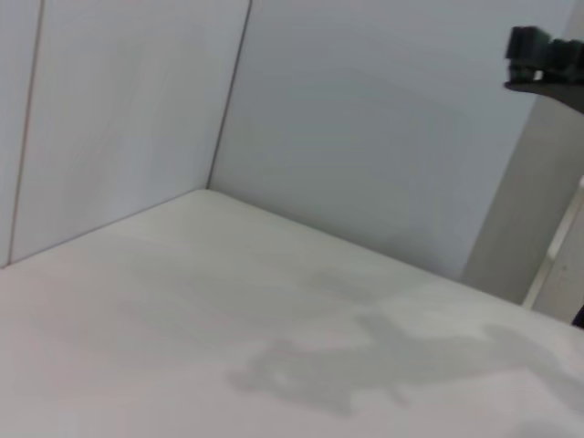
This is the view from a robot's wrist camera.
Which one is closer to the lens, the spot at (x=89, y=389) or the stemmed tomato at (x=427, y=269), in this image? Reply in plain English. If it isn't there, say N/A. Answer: N/A
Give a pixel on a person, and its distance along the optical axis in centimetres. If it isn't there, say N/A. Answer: N/A
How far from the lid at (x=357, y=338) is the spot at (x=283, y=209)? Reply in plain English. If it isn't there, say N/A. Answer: N/A
Determine whether the spot at (x=329, y=195) is positioned at a distance of less than 200cm from the camera. (Y/N) Answer: Y.
Who is nearer to the camera, the spot at (x=501, y=272) or the spot at (x=348, y=197)? Reply in plain English. Answer: Checking the spot at (x=501, y=272) against the spot at (x=348, y=197), the one with less depth is the spot at (x=348, y=197).
Give the pixel coordinates of any pale walls. If it isn't there, say N/A. Answer: (x=365, y=119)
